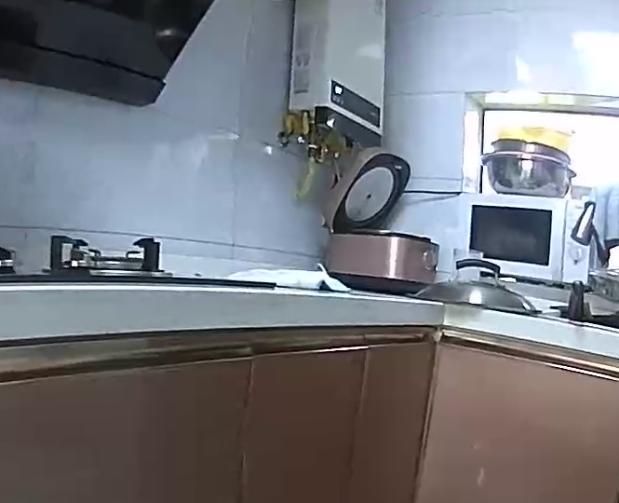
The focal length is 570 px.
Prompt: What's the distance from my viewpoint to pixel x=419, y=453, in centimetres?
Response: 115.3 cm from the camera.

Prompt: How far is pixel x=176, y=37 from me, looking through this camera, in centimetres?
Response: Its depth is about 111.0 cm.

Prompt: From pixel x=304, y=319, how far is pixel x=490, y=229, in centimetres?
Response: That's roughly 108.0 cm.

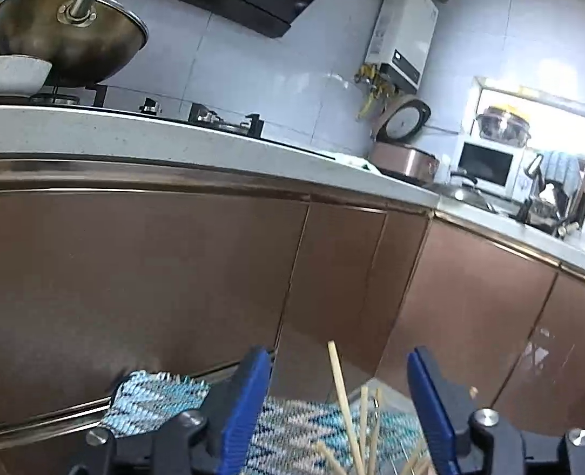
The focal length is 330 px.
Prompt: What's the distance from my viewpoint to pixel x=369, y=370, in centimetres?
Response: 109.6 cm from the camera.

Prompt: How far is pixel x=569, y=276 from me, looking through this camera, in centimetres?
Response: Its depth is about 69.5 cm.

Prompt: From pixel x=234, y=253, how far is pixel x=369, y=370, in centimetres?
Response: That's roughly 83.6 cm.

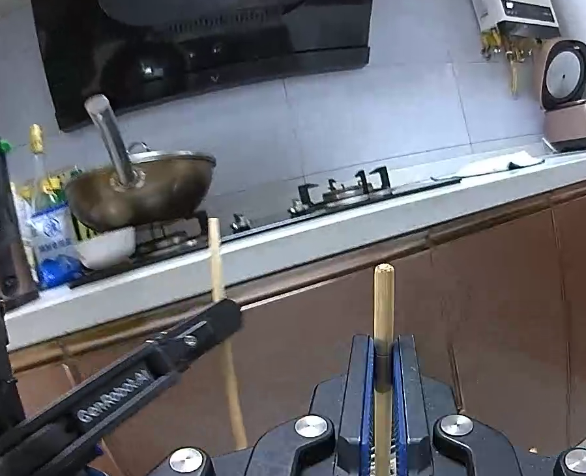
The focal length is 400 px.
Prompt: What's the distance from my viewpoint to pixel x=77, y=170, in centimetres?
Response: 90.6 cm from the camera.

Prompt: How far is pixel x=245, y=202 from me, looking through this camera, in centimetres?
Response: Its depth is about 110.1 cm.

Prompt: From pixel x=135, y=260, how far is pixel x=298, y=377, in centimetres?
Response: That's roughly 32.5 cm.

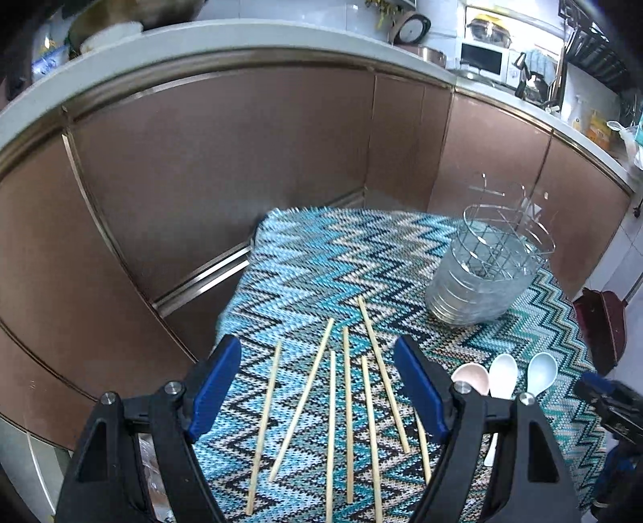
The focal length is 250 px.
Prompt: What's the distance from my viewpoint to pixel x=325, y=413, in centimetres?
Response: 20.8 cm from the camera.

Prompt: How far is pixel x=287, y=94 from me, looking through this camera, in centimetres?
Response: Its depth is about 31.6 cm.

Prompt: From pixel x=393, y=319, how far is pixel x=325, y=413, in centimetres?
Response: That's roughly 13.7 cm.

